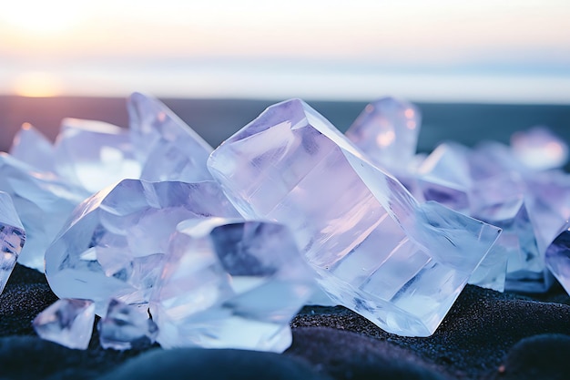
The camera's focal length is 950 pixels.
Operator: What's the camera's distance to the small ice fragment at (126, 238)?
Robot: 36.4 cm
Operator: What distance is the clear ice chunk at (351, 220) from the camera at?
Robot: 36.9 cm
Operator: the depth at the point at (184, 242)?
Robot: 32.8 cm
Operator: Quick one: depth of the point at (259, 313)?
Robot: 31.9 cm
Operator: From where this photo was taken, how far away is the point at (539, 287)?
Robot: 44.5 cm
